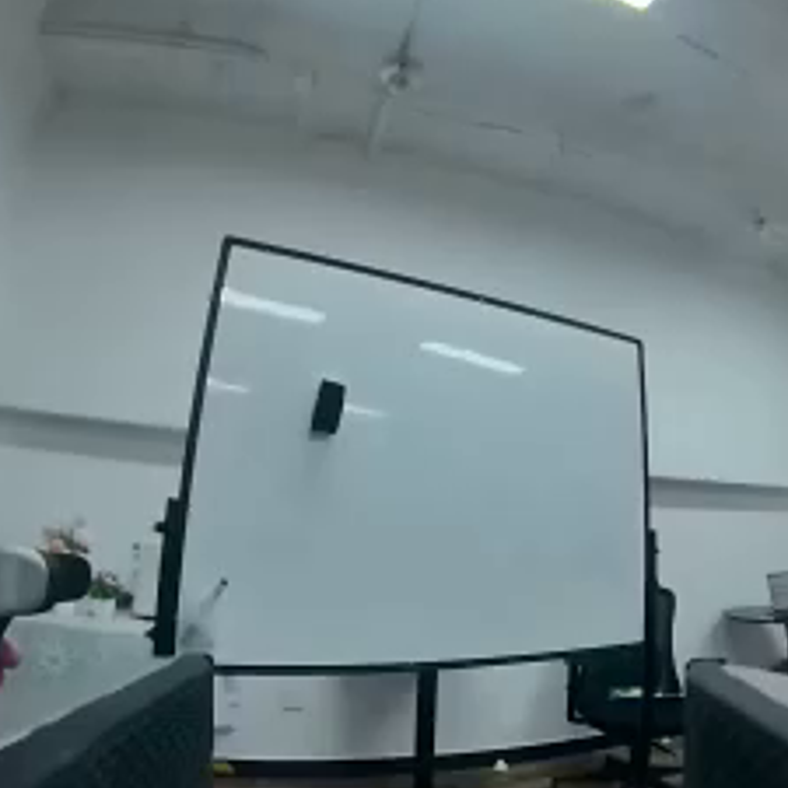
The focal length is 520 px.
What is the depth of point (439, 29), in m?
2.287
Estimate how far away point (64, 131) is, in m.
2.370
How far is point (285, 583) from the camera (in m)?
1.075
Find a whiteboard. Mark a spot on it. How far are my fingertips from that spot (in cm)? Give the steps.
Where the fingertips would meet: pixel (393, 655), depth ≈ 10.7 cm
Whiteboard: pixel (425, 464), depth ≈ 124.8 cm
Ahead = object depth - fingertip depth = 124.8 - 10.7 = 114.1 cm
Right of the fingertips ≈ 0.5 cm
Down from the fingertips ≈ 8.0 cm
Total distance = √(ahead² + right² + down²) = √(114.1² + 0.5² + 8.0²) = 114.4 cm
